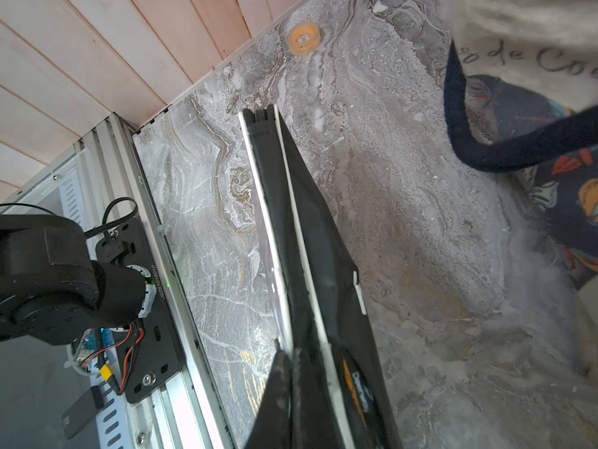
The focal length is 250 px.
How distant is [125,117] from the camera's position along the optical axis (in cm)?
45.6

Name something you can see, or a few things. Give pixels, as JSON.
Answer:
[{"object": "small orange ring", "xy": [302, 37]}]

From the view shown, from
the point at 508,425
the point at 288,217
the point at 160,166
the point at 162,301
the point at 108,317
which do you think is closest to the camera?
the point at 288,217

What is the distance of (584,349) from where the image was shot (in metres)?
0.189

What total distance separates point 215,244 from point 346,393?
9.94 inches

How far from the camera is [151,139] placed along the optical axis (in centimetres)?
39.5

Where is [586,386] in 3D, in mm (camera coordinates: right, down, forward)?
(205, 108, 183)

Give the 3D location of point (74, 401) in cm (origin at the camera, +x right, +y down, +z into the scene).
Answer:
(-25.5, 18.8, 28.2)

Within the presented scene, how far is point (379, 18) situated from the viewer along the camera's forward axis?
346 millimetres

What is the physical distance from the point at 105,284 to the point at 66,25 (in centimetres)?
34.5

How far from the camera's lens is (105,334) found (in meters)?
0.297

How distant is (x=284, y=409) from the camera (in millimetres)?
67

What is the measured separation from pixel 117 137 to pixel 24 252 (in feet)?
1.027

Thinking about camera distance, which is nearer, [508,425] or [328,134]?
[508,425]

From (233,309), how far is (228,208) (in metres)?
0.116

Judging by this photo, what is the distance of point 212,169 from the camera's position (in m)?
0.343

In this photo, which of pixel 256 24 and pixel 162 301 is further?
pixel 256 24

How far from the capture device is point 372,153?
0.934 feet
